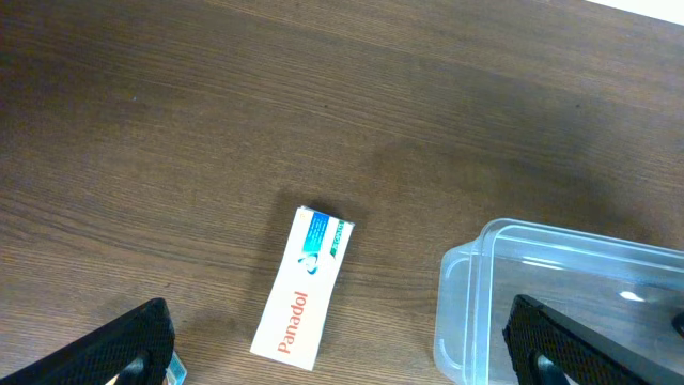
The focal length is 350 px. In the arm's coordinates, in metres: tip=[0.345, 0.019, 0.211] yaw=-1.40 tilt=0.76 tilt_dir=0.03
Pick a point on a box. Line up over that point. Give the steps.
Box: at (302, 288)
Where the gripper would land: (310, 303)
Gap right in the picture ≈ -0.006 m
Gap up in the picture ≈ 0.012 m
Picture right, in the arm's axes = (cos(yaw), sin(yaw)) = (cos(-1.40), sin(-1.40)) = (0.170, -0.985)
Picture up, in the arm's axes = (-sin(yaw), cos(yaw)) = (0.985, 0.170)
Move = gap right × picture right + gap up × picture up = -0.006 × (0.170, -0.985) + 0.012 × (0.985, 0.170) = (0.011, 0.008) m
Goal = tip + move = (0.345, 0.019) + (0.011, 0.008) = (0.356, 0.027) m
Distance to move = √(0.011² + 0.008²) = 0.014 m
Lined up already (within 0.02 m)? 0.014 < 0.02, so yes
